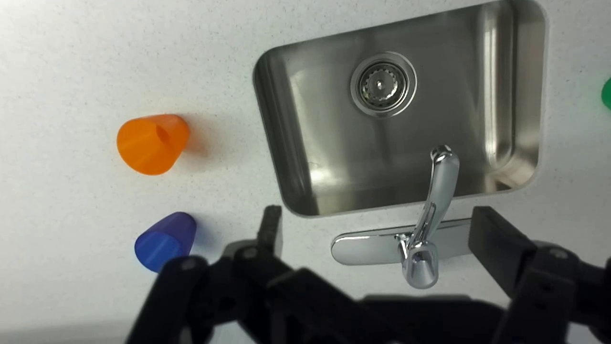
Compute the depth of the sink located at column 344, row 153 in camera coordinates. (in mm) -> Around 677 millimetres.
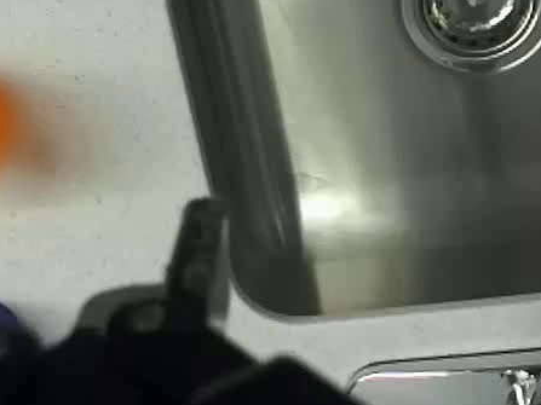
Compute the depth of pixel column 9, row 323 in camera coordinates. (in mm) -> Around 622 millimetres.
